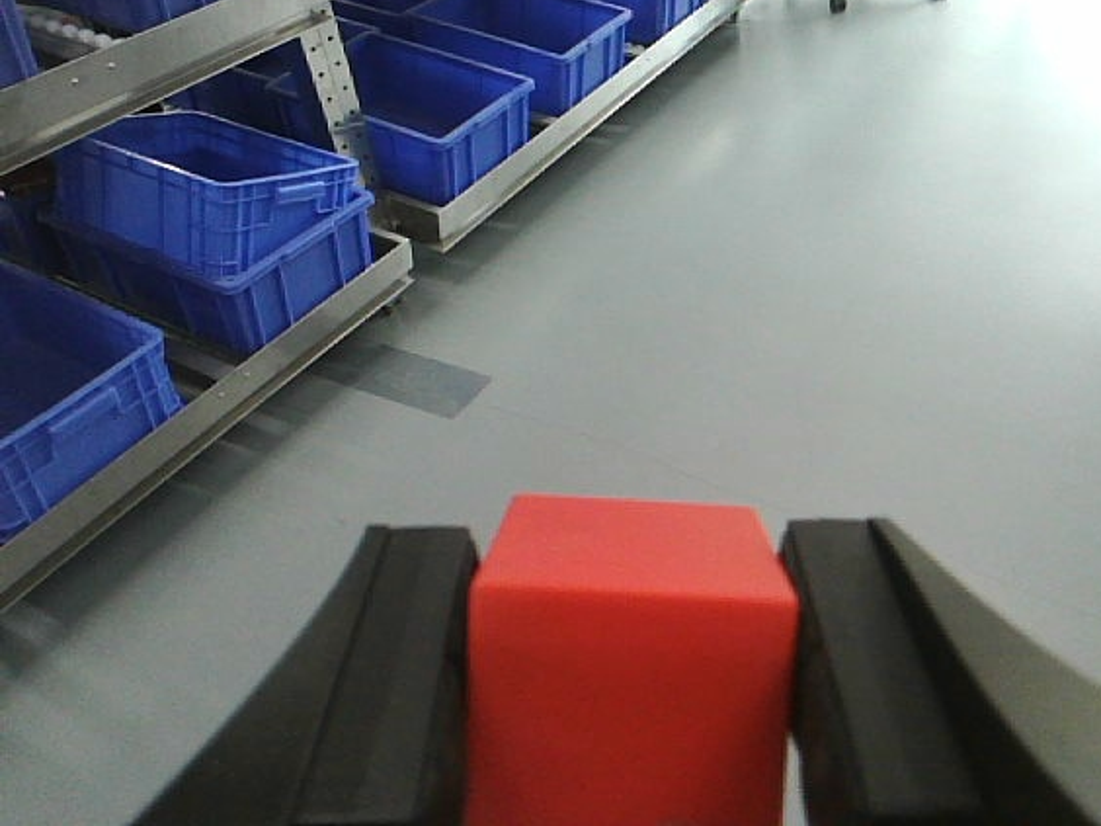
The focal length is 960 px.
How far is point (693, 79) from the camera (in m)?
3.030
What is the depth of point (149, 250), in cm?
162.3
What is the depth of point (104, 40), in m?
1.424
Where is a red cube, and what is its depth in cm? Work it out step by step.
Location: (627, 660)
Opposite edges: (467, 658), (793, 668)
Apparent size = sqrt((793 - 467)^2 + (668 - 658)^2) = 326 px
Physical size: about 3.3 cm
Distance from the camera = focal length * physical size / apparent size = 960 * 3.3 / 326 = 9.7 cm
